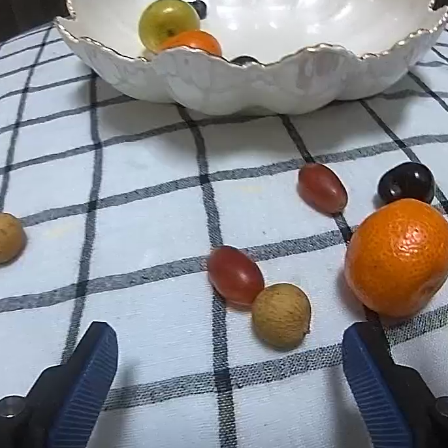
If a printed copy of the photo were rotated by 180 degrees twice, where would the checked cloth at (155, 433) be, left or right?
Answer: left
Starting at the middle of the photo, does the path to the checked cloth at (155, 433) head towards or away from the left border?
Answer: towards
